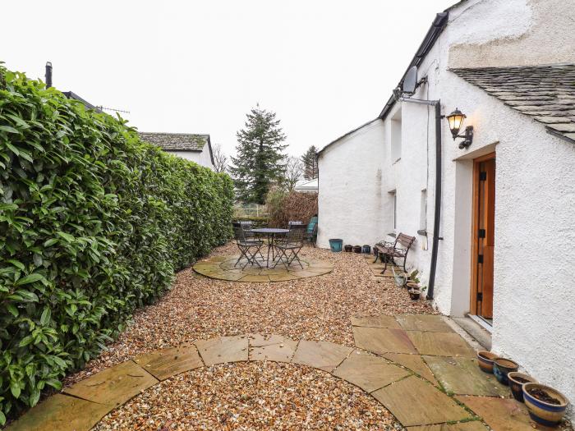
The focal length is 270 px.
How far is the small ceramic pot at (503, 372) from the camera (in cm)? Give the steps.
Edge pixels: (505, 358), (506, 385)
Physical size: about 24.8 cm
Apparent size = sqrt((506 - 505)^2 + (385 - 358)^2) = 27 px
Depth = focal length * physical size / apparent size = 270 * 24.8 / 27 = 248.0 cm
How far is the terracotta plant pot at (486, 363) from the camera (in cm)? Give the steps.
Edge pixels: (486, 350), (486, 372)
Physical size: about 22.0 cm
Apparent size = 372 - 350 = 22 px
Depth = focal length * physical size / apparent size = 270 * 22.0 / 22 = 270.0 cm
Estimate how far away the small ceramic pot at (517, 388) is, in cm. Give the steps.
Edge pixels: (528, 374), (514, 398)
Physical size: about 23.0 cm
Apparent size = sqrt((528 - 514)^2 + (398 - 374)^2) = 28 px
Depth = focal length * physical size / apparent size = 270 * 23.0 / 28 = 221.8 cm
